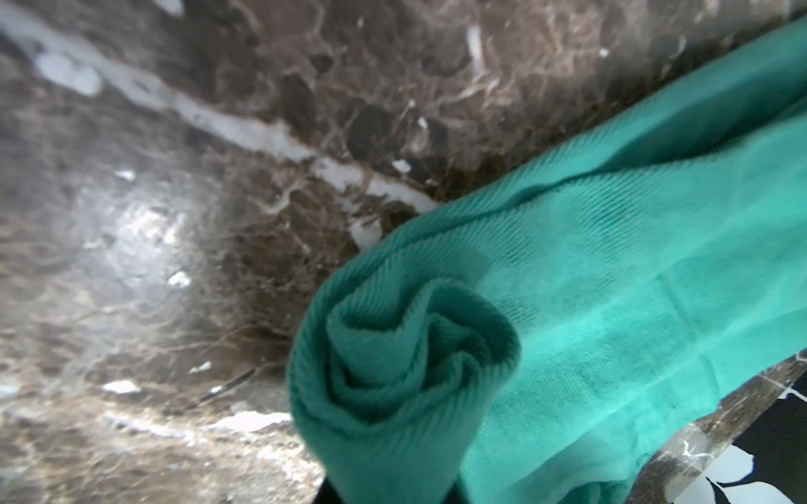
**From the fingertips, how would one move along the gripper's axes to arrive at the teal cloth at (559, 317)?**
right by 5.7 cm, then up by 2.2 cm, then forward by 1.6 cm

